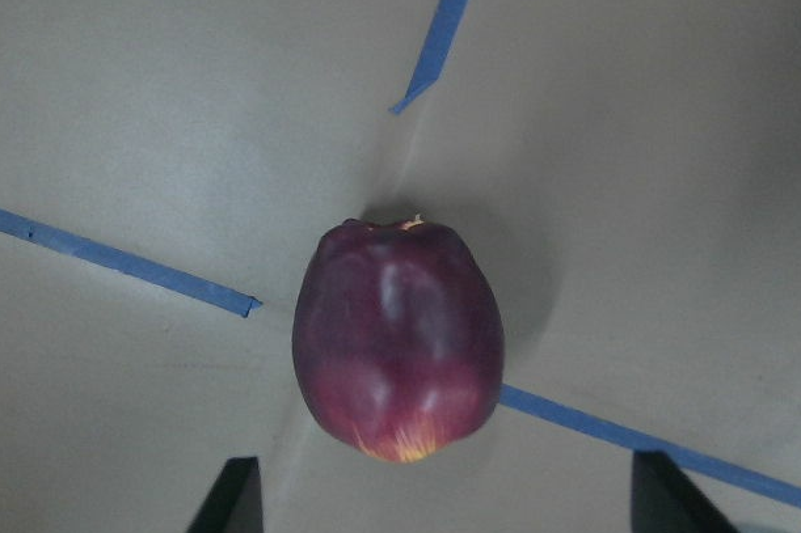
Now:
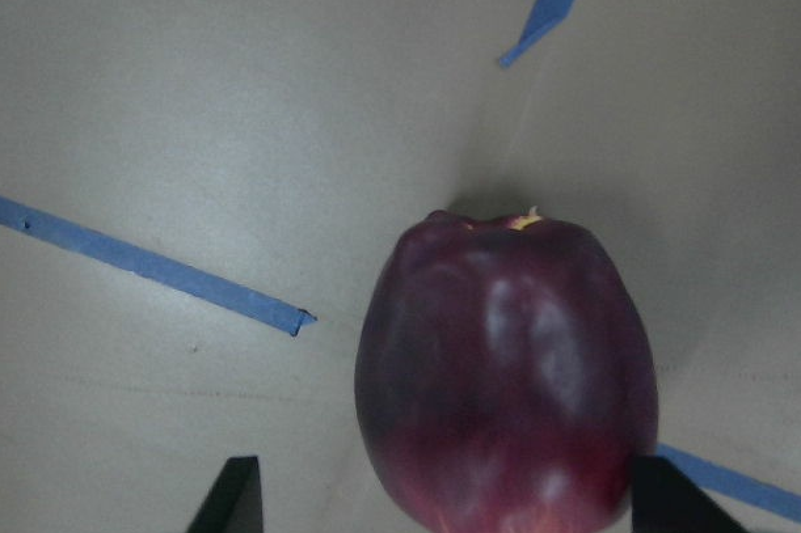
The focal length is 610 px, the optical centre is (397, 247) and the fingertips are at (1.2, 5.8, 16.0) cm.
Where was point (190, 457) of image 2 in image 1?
[164, 418]
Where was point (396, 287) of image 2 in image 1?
[319, 272]
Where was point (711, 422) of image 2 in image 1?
[561, 374]
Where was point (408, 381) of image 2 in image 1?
[329, 338]
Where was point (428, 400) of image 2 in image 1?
[343, 349]
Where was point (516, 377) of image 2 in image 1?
[402, 328]
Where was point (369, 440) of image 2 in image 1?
[303, 386]
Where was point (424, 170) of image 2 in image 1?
[340, 189]
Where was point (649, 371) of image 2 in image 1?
[496, 320]
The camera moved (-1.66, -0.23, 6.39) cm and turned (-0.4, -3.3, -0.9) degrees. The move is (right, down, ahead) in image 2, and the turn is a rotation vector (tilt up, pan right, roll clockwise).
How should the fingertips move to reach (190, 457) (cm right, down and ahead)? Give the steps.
Match in image 1: (164, 418)
Lens distortion: small
With the camera's turn undone = (164, 418) rotated by (0.4, 3.3, 0.9) degrees = (201, 407)
Disparity in y = 407 - 457 = -50 px
Pixels from centre = 407 - 247 = 160 px
Depth = (focal length * move down - pixels from centre * move ahead) / disparity = (610 * (-0.23) - 160 * 6.39) / (-50) = (-140.3 - 1022.4) / (-50) = -1162.7 / (-50) = 23.3 cm
Right of the camera = (x - centre x) * depth / focal length = (190 - 397) * 23.3 / 610 = -7.9 cm
Down from the camera = (y - centre y) * depth / focal length = (457 - 247) * 23.3 / 610 = 8.0 cm
From the fingertips = (right, down, depth) - fingertips = (-7.9, 8.0, 23.3) - (1.2, 5.8, 16.0) = (-9.1, 2.2, 7.3) cm
If I closed now, would that point be between the fingertips? no
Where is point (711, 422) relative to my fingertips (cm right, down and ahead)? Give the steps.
Match in image 1: (561, 374)
Lens distortion: small
With the camera's turn undone = (561, 374) rotated by (0.4, 3.3, 0.9) degrees = (597, 375)
Disparity in x = 597 - 711 = -114 px
Pixels from centre = 597 - 397 = 200 px
Depth = (focal length * move right - pixels from centre * move ahead) / disparity = (610 * (-1.66) - 200 * 6.39) / (-114) = (-1012.6 - 1278) / (-114) = -2290.6 / (-114) = 20.1 cm
Right of the camera = (x - centre x) * depth / focal length = (711 - 397) * 20.1 / 610 = 10.3 cm
Down from the camera = (y - centre y) * depth / focal length = (422 - 247) * 20.1 / 610 = 5.8 cm
From the fingertips = (right, down, depth) - fingertips = (10.3, 5.8, 20.1) - (1.2, 5.8, 16.0) = (9.1, 0.0, 4.1) cm
If I closed now, would that point be between the fingertips? no
